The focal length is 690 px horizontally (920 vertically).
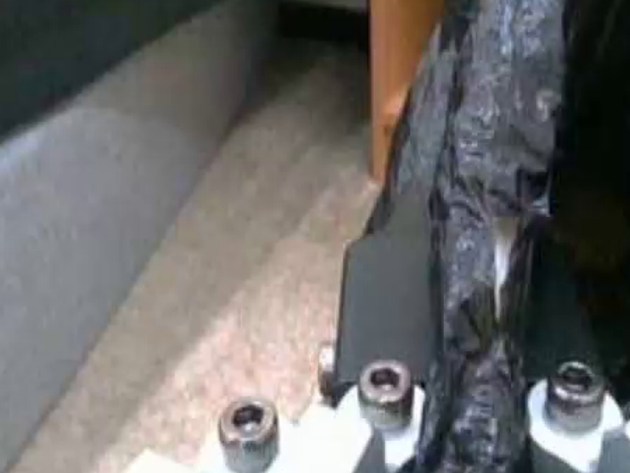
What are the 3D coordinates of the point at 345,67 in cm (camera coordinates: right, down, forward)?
(4.8, -19.5, 105.1)

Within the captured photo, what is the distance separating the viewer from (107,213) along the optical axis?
0.61 metres

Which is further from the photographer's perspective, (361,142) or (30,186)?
(361,142)

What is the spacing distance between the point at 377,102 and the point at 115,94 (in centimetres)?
29.7

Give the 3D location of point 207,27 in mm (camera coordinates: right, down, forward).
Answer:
(-120, -180, 795)

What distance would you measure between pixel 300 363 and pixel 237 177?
0.943 ft

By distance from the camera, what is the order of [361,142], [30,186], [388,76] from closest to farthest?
[30,186]
[388,76]
[361,142]

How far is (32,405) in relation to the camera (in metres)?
0.54

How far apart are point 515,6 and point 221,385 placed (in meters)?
0.49

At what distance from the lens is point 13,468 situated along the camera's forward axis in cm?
52.6

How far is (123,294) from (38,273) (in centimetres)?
13.7

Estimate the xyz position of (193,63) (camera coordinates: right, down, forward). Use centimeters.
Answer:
(-13.0, -14.2, 76.3)

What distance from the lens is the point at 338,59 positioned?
3.547ft

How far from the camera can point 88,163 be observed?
0.57 metres

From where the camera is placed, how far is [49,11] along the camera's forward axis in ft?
1.54

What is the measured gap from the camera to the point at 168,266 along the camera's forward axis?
2.296ft

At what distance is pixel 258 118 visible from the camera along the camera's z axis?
94.1cm

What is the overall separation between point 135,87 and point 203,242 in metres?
0.15

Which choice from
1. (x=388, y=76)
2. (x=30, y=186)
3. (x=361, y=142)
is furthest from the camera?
(x=361, y=142)

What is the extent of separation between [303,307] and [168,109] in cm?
21.1

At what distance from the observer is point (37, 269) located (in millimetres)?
521
